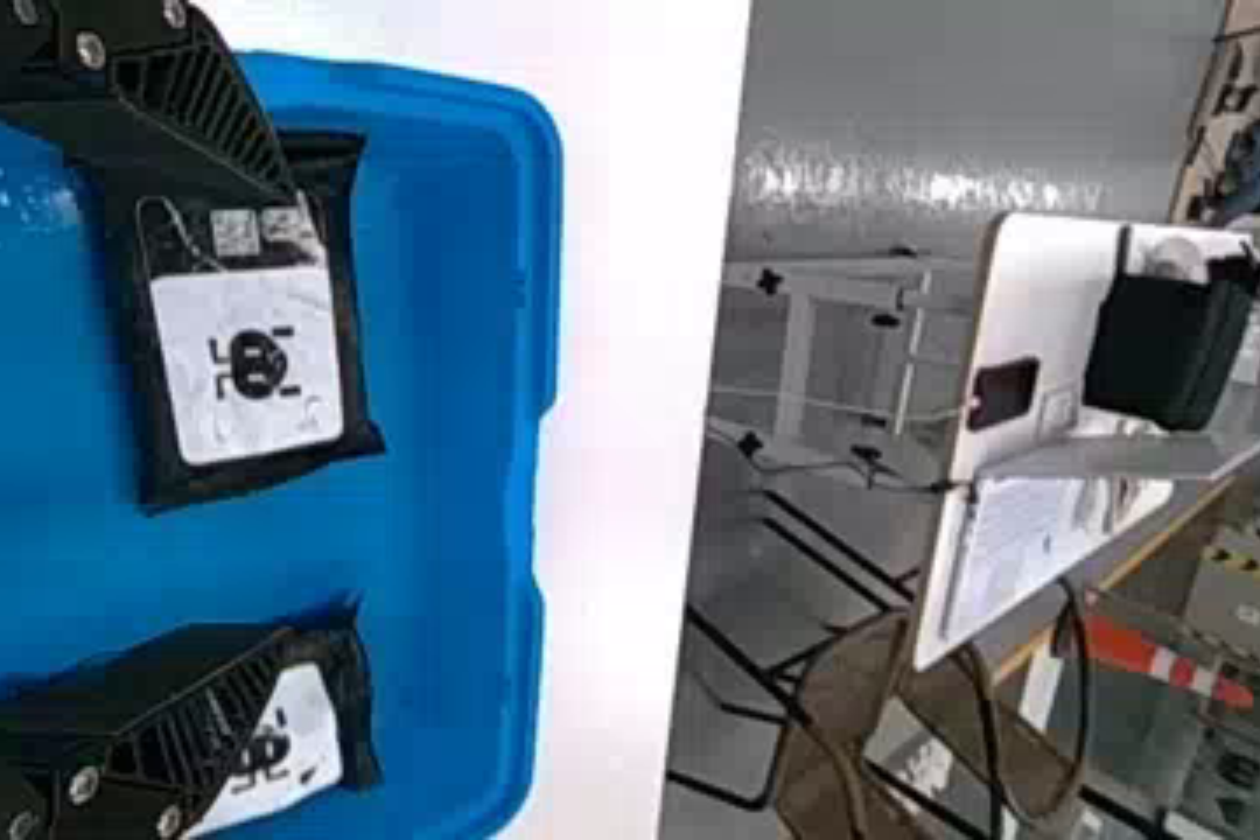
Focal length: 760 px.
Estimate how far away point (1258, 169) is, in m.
3.90
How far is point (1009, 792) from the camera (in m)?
1.65
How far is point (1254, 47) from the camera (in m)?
3.48
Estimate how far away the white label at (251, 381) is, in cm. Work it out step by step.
Physical size ≈ 6.6 cm
Opposite edges: (239, 269), (259, 454)
Size in the image = sqrt((259 - 239)^2 + (454 - 269)^2) = 186 px
Depth = focal length * physical size / size in the image = 760 * 6.6 / 186 = 27.0 cm
